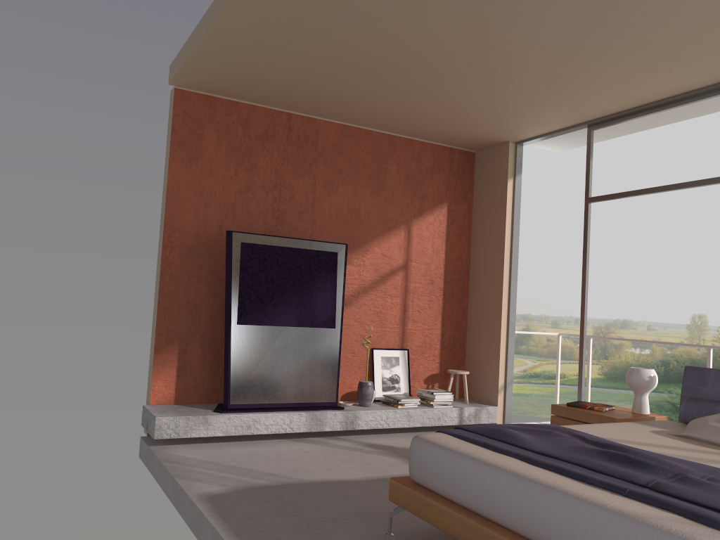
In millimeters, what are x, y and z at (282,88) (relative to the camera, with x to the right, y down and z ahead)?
(-696, -1628, 5585)

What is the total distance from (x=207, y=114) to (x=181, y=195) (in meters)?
0.82

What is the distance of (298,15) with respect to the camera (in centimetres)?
417

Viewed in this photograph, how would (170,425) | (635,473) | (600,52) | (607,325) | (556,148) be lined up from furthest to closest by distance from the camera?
(607,325), (556,148), (170,425), (600,52), (635,473)

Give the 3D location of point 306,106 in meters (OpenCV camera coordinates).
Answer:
(-0.52, -1.59, 6.06)

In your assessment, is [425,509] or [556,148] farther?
[556,148]

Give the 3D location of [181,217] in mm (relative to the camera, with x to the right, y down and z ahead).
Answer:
(-1628, -478, 5694)

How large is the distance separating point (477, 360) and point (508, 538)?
4445 millimetres

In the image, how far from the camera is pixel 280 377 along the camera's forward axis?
5.61 meters

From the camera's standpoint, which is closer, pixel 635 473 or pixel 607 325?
pixel 635 473

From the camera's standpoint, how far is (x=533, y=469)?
277 cm

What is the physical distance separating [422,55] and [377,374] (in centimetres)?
331

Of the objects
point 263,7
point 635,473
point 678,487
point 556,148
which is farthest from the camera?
point 556,148

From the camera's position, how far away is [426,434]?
3423 millimetres

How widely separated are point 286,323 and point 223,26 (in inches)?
101

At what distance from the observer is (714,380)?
431 centimetres

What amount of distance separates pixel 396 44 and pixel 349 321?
9.69ft

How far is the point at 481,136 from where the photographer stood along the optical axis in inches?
265

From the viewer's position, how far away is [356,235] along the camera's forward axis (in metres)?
6.56

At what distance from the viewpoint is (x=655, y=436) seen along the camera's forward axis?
3739mm

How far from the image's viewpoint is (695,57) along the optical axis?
4.45 m

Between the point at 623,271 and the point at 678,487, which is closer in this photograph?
the point at 678,487

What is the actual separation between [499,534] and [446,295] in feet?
14.8
